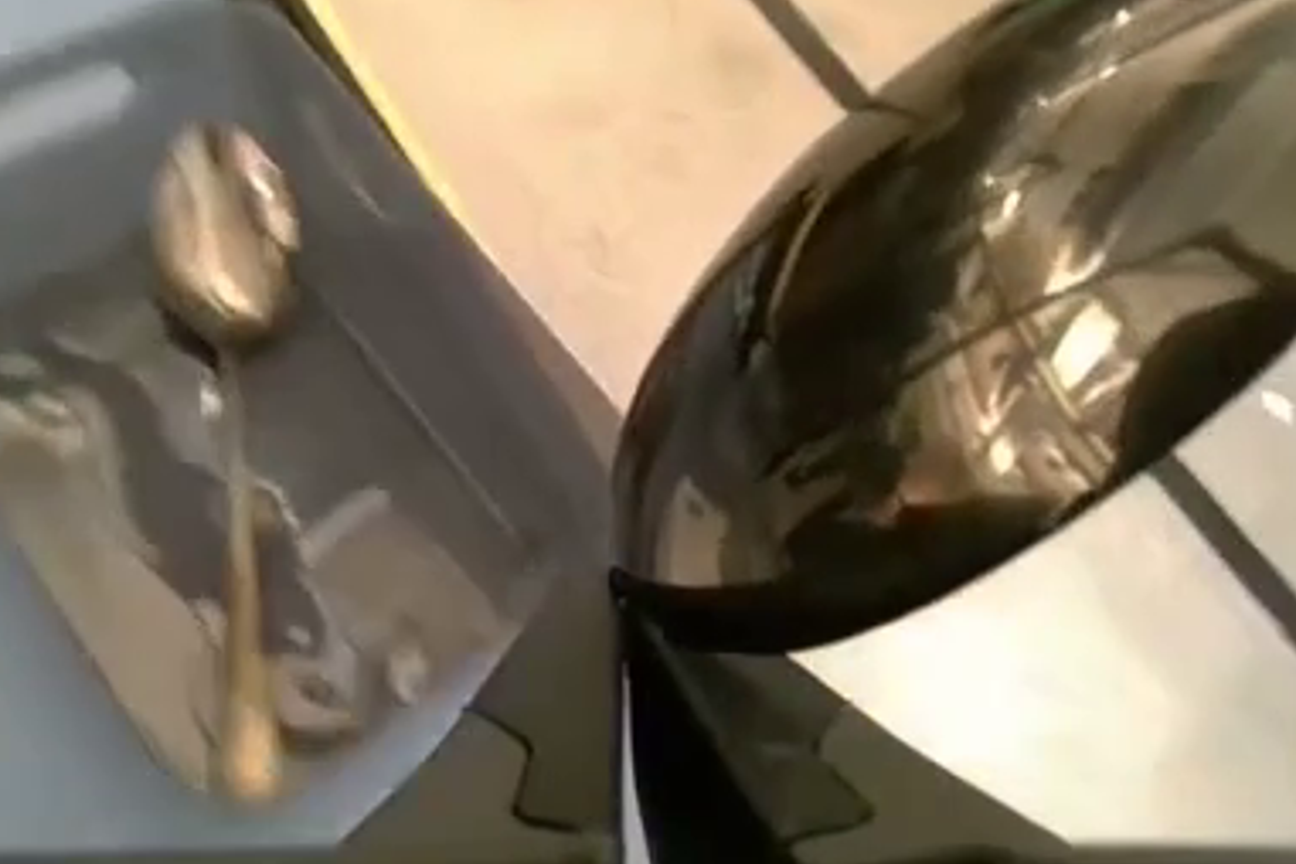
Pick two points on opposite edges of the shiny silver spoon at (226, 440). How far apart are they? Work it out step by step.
Physical size: about 18.3 cm
Edge pixels: (226, 127), (226, 794)
Apparent size = 794 - 127 = 667 px
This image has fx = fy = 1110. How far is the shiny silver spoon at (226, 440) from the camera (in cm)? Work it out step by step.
Distance = focal length * physical size / apparent size = 1110 * 18.3 / 667 = 30.5 cm
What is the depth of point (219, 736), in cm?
28.9
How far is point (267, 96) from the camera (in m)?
0.315
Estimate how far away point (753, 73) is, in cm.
165.5
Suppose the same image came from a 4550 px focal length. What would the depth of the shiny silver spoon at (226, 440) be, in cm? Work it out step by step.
Distance = focal length * physical size / apparent size = 4550 * 18.3 / 667 = 124.8 cm
